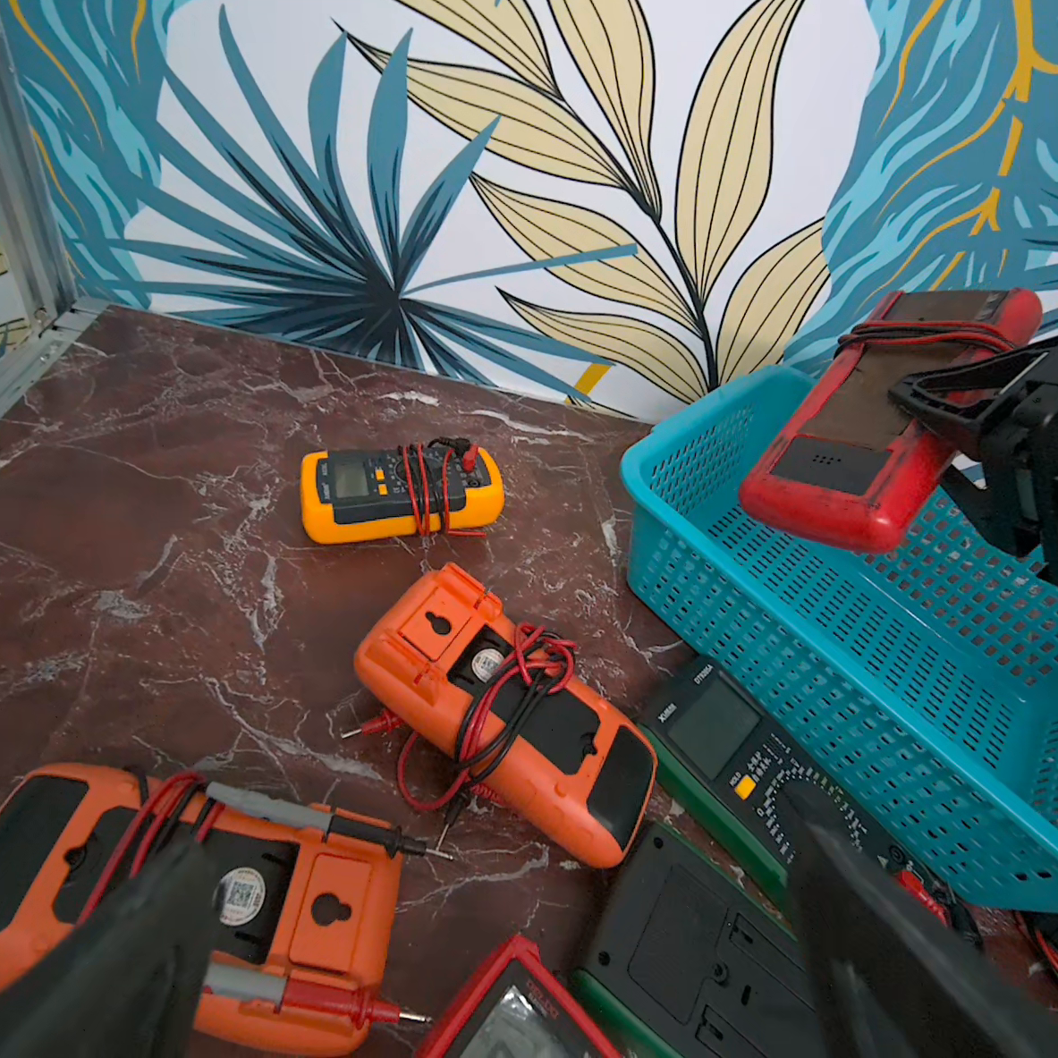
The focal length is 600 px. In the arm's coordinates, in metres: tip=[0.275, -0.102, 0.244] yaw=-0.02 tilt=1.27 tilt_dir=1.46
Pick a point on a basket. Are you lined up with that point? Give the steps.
Basket: at (857, 690)
Where the gripper would land if lowered straight down: (367, 1036)
Offset right in the image: about 0.241 m
Offset up in the image: about 0.139 m
Image right, in the arm's axes = (cos(yaw), sin(yaw)) = (cos(-0.02), sin(-0.02)) = (1.000, -0.020)
Image up, in the arm's axes = (-sin(yaw), cos(yaw)) = (0.020, 1.000)
Move = offset right * image right + offset up * image up = 0.241 * (1.000, -0.020) + 0.139 * (0.020, 1.000) = (0.244, 0.134) m
Target = tip + move = (0.275, -0.102) + (0.244, 0.134) = (0.519, 0.032) m
Distance to move = sqrt(0.244^2 + 0.134^2) = 0.278 m
Lined up (within 0.02 m)? 0.278 >= 0.02, so no
